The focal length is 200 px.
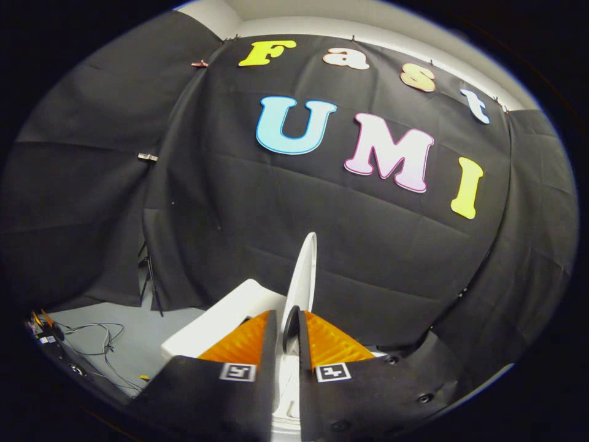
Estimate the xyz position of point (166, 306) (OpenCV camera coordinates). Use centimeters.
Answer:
(-76.9, 57.7, 92.5)

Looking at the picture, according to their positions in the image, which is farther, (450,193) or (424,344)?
(424,344)

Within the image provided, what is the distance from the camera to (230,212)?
84.2cm

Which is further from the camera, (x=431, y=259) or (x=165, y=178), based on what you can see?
(x=165, y=178)

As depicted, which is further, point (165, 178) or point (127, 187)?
point (165, 178)

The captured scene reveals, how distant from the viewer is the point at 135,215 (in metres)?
0.770

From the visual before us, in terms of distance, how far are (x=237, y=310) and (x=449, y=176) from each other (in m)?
0.984

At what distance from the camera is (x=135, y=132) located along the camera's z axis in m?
0.622

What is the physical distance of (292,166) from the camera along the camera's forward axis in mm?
787

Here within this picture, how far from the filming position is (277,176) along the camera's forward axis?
0.799m

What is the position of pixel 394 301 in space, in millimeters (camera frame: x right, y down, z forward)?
(458, 412, 767)

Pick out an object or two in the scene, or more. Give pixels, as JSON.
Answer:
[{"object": "white toilet lid", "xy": [302, 276]}]

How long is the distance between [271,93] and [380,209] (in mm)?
783

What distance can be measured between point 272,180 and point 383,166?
1.509 ft

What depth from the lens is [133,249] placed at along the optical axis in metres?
0.788

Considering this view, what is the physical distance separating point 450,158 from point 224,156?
1039 mm

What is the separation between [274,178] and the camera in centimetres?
80.1

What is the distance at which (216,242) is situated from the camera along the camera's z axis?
34.51 inches
